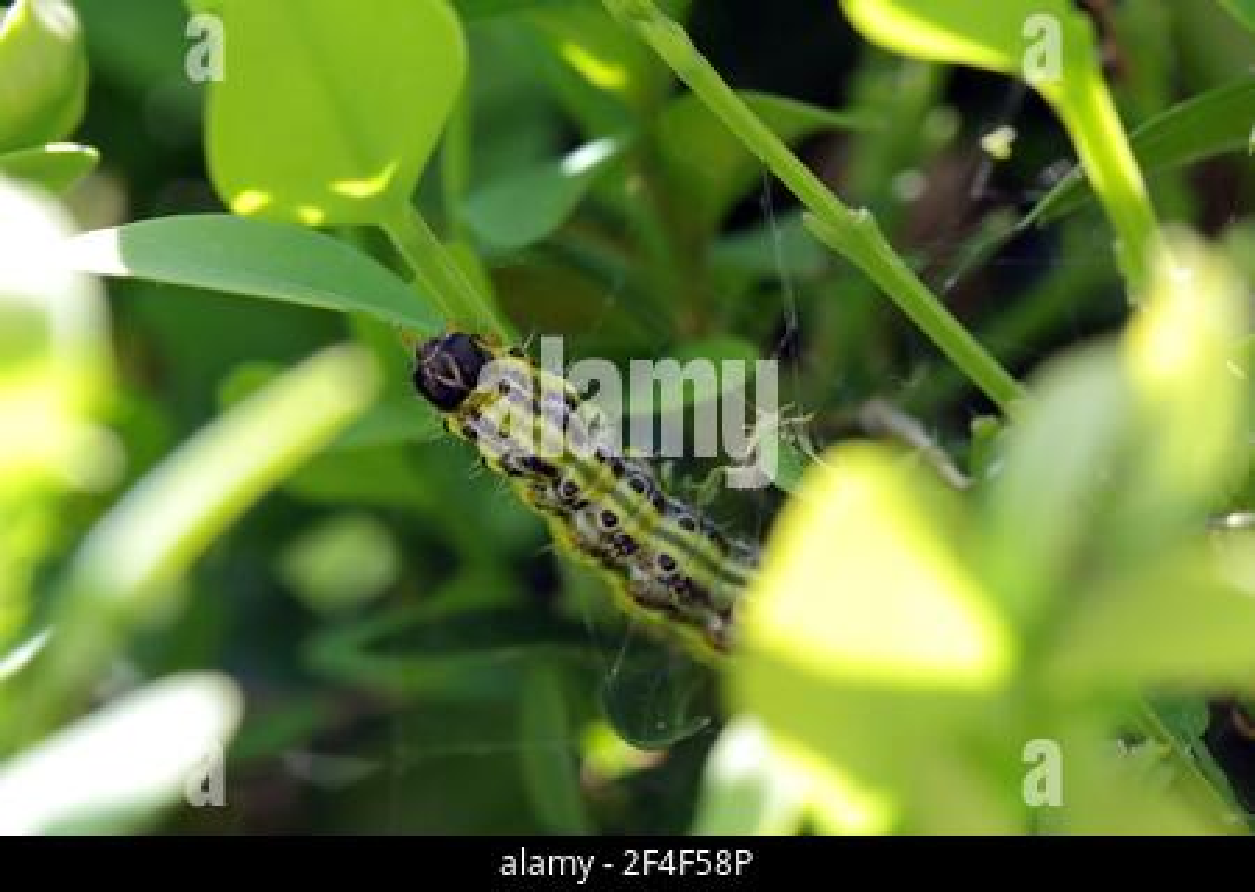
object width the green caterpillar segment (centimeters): 0.5
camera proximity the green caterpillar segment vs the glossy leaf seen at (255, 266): glossy leaf
